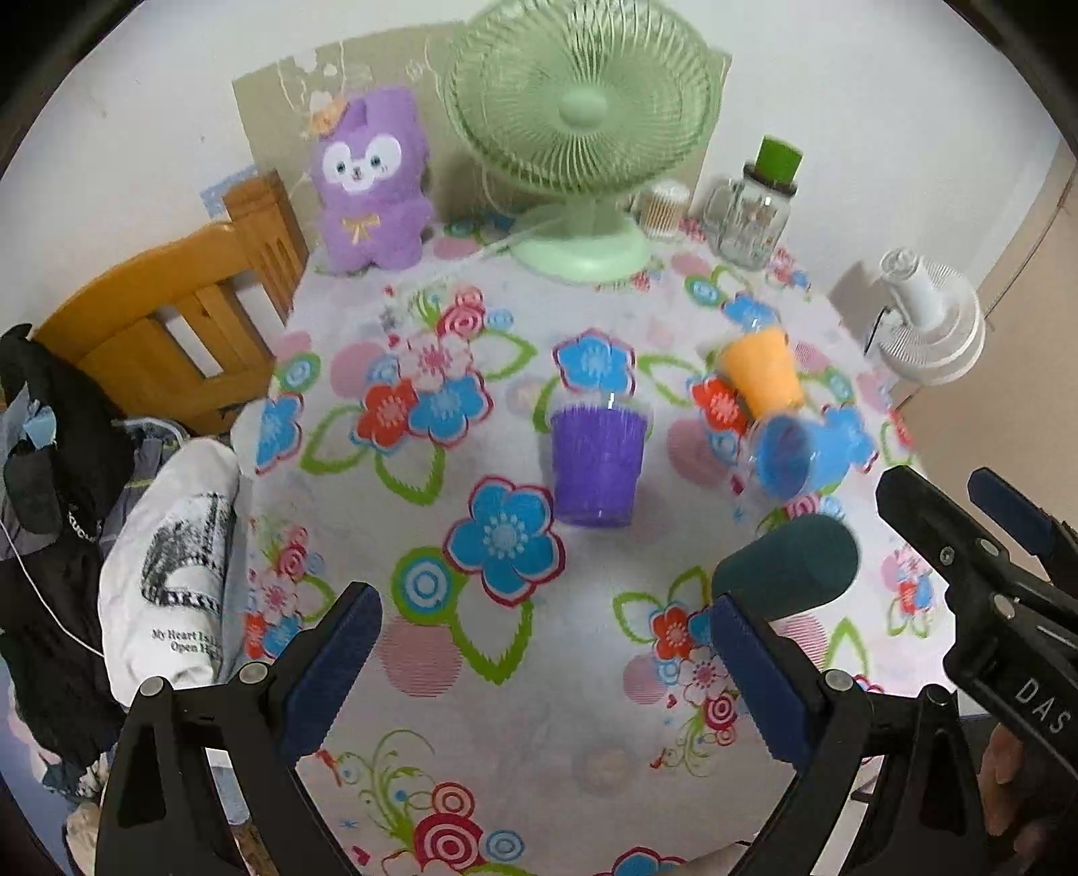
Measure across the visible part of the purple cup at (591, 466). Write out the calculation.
Actual span: about 6.0 cm
Edges: (553, 463), (641, 470)
Span in the image = sqrt((641 - 553)^2 + (470 - 463)^2) = 88 px
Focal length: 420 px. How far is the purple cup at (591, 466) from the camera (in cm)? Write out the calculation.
Depth = focal length * actual span / span in the image = 420 * 6.0 / 88 = 28.6 cm
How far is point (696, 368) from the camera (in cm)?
38.3
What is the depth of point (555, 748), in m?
0.236
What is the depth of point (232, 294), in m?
0.458
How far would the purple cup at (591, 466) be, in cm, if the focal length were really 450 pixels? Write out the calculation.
Depth = focal length * actual span / span in the image = 450 * 6.0 / 88 = 30.7 cm
